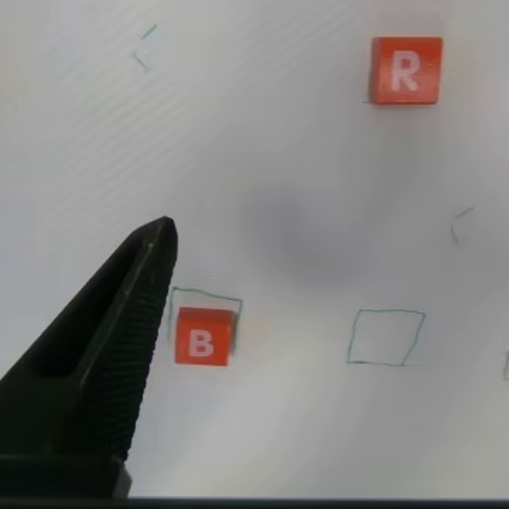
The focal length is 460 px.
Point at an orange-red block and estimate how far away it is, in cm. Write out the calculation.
Position in the image: (405, 55)
Endpoints: (372, 70), (440, 70)
Size in the image = 440 − 372 = 68 px
Actual size ≈ 3.1 cm
Distance from the camera = focal length × actual size ÷ size in the image = 460 × 3.1 ÷ 68 = 21.0 cm
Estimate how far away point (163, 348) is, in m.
0.269
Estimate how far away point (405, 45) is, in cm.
20.3
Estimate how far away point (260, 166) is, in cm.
23.2
